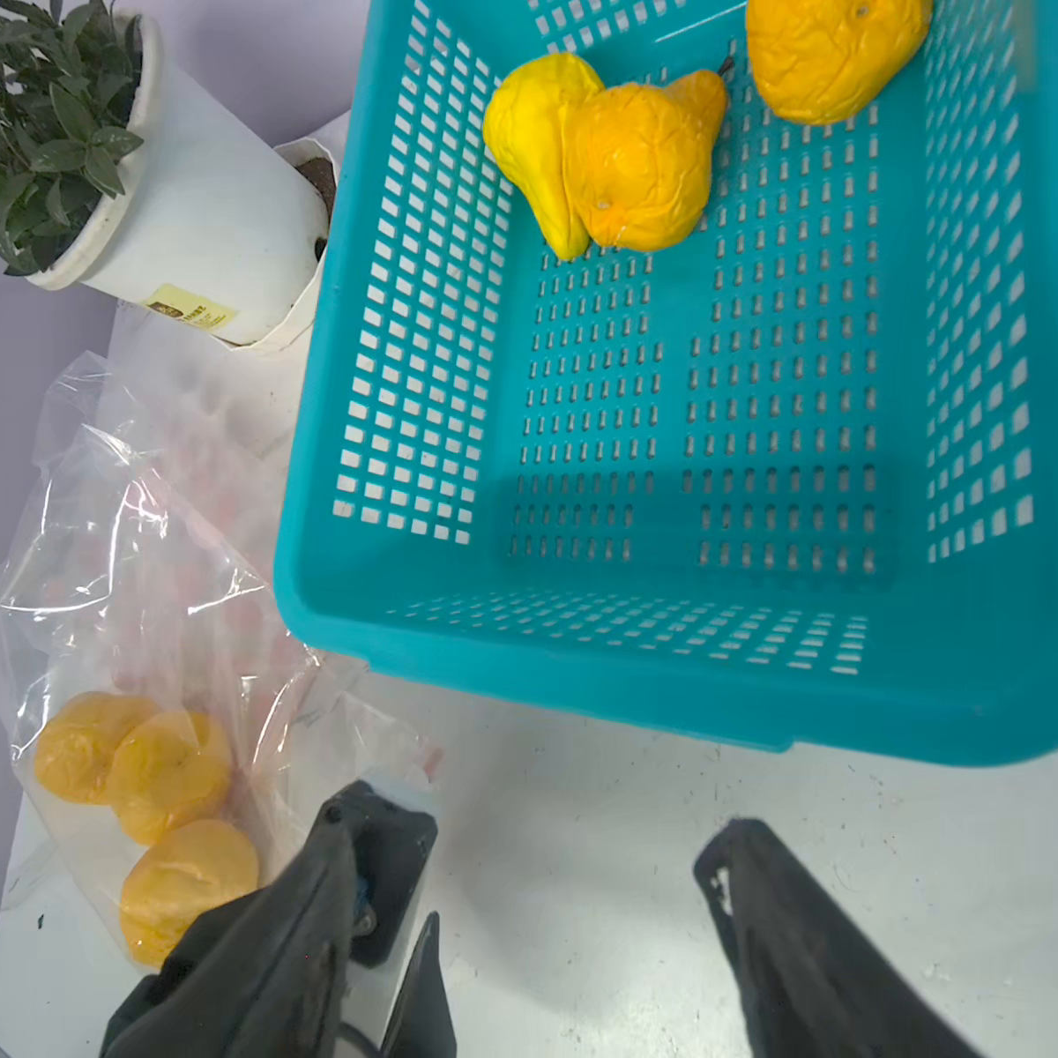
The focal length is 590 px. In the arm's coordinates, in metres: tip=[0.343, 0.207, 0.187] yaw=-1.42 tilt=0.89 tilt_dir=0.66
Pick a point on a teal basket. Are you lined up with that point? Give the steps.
Teal basket: pixel (735, 487)
Where the gripper would land if lowered vertically: (761, 767)
Offset right in the picture ~ 0.001 m
Offset up in the picture ~ 0.108 m
Picture right, in the arm's axes = (cos(yaw), sin(yaw)) = (cos(-1.42), sin(-1.42)) = (0.150, -0.989)
Picture up, in the arm's axes = (-sin(yaw), cos(yaw)) = (0.989, 0.150)
Move = offset right * picture right + offset up * picture up = 0.001 * (0.150, -0.989) + 0.108 * (0.989, 0.150) = (0.107, 0.015) m
Goal = tip + move = (0.343, 0.207) + (0.107, 0.015) = (0.450, 0.222) m
Length of the move = sqrt(0.107**2 + 0.015**2) = 0.108 m
Lined up (within 0.02 m)? 0.108 >= 0.02, so no
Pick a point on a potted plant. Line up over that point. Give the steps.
Potted plant: pixel (30, 122)
Where the gripper would land if lowered vertically: (761, 767)
Offset right in the picture ~ -0.298 m
Offset up in the picture ~ 0.290 m
Picture right, in the arm's axes = (cos(yaw), sin(yaw)) = (cos(-1.42), sin(-1.42)) = (0.150, -0.989)
Picture up, in the arm's axes = (-sin(yaw), cos(yaw)) = (0.989, 0.150)
Move = offset right * picture right + offset up * picture up = -0.298 * (0.150, -0.989) + 0.290 * (0.989, 0.150) = (0.242, 0.338) m
Goal = tip + move = (0.343, 0.207) + (0.242, 0.338) = (0.585, 0.545) m
Length of the move = sqrt(0.242**2 + 0.338**2) = 0.416 m
Lined up before the move (within 0.02 m)? 0.416 >= 0.02, so no
